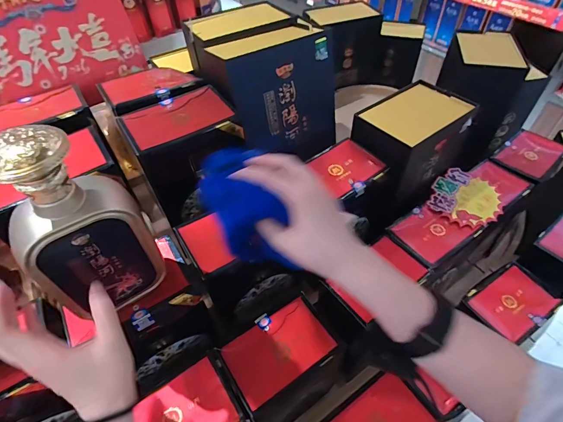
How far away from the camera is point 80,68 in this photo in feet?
1.834

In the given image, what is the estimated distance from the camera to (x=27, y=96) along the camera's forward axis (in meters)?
0.534

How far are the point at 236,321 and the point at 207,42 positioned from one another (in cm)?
45.6

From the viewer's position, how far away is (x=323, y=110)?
0.574m

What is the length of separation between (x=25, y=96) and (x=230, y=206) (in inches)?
17.74

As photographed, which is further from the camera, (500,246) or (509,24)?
(509,24)

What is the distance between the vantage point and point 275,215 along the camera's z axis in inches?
12.66

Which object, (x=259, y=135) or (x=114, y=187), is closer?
(x=114, y=187)

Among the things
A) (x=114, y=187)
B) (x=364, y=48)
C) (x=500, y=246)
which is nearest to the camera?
(x=114, y=187)

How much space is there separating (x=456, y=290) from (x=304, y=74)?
63.7cm

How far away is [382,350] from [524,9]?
228.3cm

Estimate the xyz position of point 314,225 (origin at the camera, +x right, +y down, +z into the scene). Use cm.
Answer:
(3.2, 1.3, 31.6)

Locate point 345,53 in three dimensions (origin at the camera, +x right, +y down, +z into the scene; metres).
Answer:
(0.175, -0.428, 0.890)

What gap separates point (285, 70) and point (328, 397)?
58.4 centimetres

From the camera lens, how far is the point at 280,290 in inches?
22.10

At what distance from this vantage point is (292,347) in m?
0.445

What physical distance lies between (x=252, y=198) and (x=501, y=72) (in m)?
0.609

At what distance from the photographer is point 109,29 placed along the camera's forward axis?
0.563 m

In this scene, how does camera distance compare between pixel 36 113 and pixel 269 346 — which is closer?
pixel 269 346

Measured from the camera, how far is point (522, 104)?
83.2cm

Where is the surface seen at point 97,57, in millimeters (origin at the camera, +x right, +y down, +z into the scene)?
(-320, -267, 569)

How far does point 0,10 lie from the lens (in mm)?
483

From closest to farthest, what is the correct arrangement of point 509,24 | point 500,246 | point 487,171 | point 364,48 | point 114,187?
point 114,187
point 487,171
point 500,246
point 364,48
point 509,24
